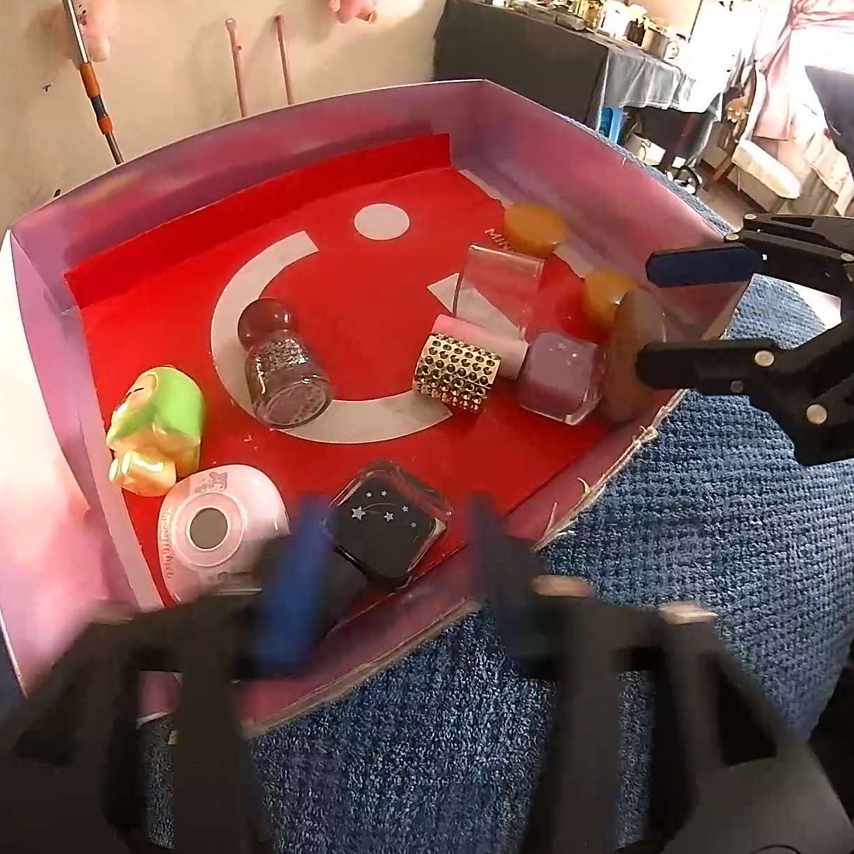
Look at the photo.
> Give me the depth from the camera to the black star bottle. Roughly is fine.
0.13m
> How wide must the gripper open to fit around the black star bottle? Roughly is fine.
0.03m
